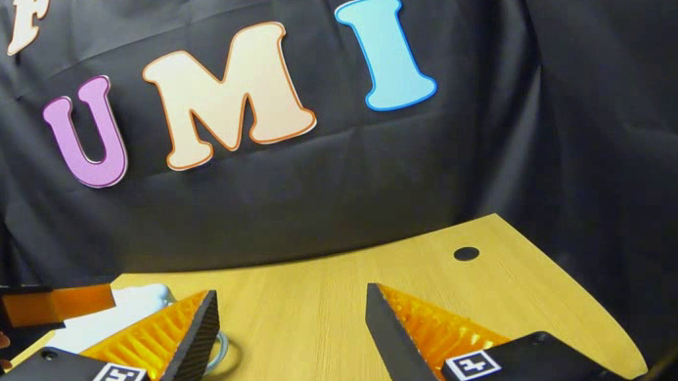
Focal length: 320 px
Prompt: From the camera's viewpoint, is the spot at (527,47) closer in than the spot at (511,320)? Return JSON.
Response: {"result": false}

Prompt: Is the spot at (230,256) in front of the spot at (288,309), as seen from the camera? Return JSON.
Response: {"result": false}

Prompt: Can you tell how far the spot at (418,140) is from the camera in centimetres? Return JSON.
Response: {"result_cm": 69.5}

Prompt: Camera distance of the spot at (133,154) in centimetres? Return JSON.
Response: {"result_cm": 63.4}

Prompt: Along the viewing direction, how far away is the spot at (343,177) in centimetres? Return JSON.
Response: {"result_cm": 70.6}

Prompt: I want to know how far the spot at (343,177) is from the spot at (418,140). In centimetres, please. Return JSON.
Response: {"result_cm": 19.6}

